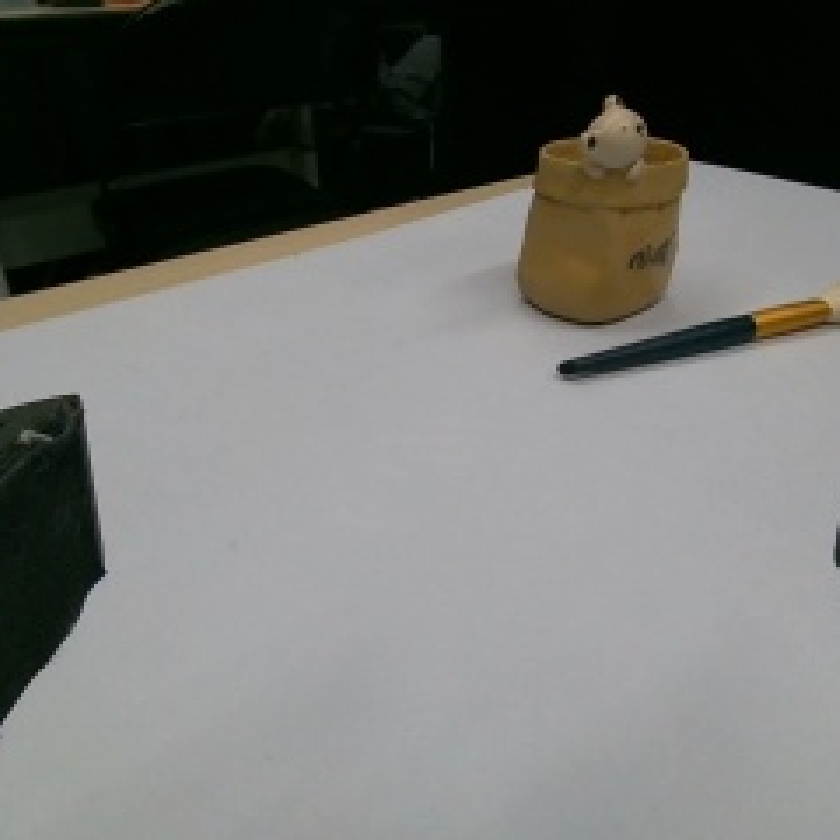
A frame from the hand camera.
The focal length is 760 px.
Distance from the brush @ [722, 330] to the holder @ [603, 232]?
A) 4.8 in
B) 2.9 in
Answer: B
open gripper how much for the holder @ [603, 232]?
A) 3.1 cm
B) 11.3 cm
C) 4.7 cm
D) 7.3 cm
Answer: D
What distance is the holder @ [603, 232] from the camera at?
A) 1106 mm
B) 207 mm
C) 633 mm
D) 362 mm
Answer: D
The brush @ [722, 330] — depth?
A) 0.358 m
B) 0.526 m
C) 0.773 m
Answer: A
